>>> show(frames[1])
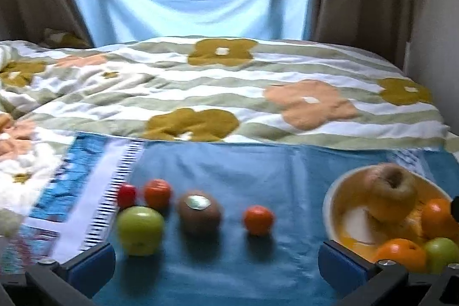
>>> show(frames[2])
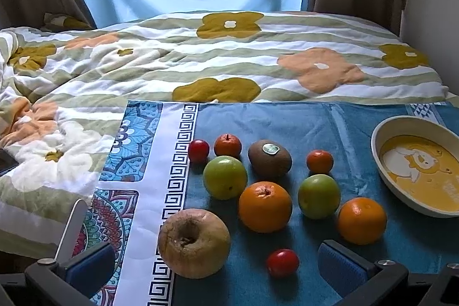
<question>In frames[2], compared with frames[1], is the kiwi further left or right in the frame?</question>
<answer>Right</answer>
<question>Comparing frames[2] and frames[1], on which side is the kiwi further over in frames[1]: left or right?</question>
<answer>Left</answer>
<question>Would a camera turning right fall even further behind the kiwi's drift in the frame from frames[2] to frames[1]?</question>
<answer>Yes</answer>
